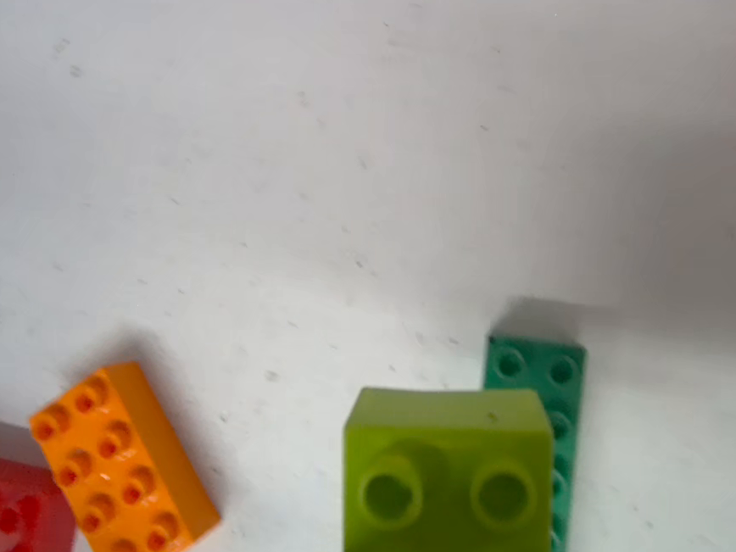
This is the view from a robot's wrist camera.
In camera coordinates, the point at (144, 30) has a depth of 232 mm.
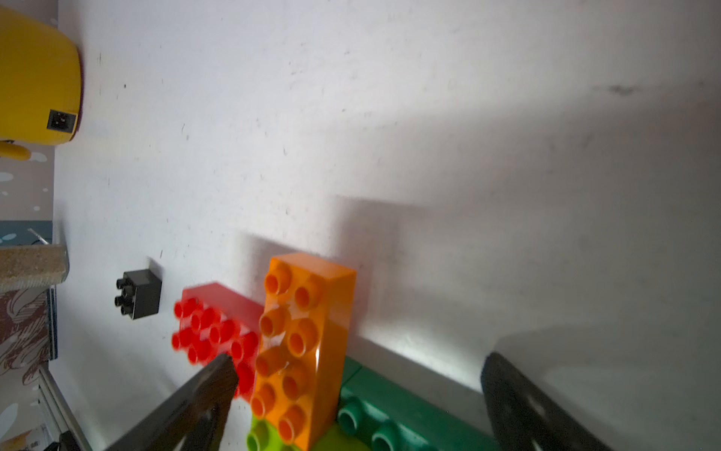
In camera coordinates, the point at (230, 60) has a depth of 178 mm.
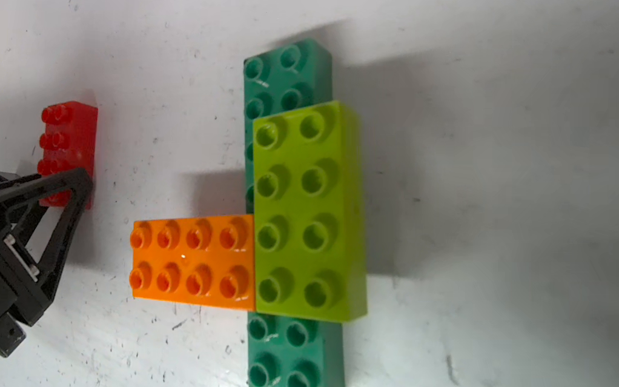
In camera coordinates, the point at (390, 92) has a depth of 168 mm.
